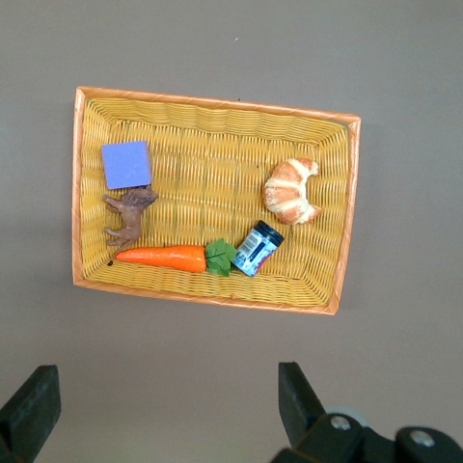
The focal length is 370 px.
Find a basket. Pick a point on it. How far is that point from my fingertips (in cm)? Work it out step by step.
Where the fingertips would meet: pixel (170, 368), depth ≈ 16.4 cm
Basket: pixel (217, 149), depth ≈ 57.0 cm
Forward = object depth - fingertip depth = 57.0 - 16.4 = 40.6 cm
Right of the fingertips ≈ 4.5 cm
Down from the fingertips ≈ -18.6 cm
Distance = √(forward² + right² + down²) = √(40.6² + 4.5² + (-18.6)²) = 44.9 cm
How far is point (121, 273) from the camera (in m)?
0.570
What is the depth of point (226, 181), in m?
0.577
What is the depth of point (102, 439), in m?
0.642
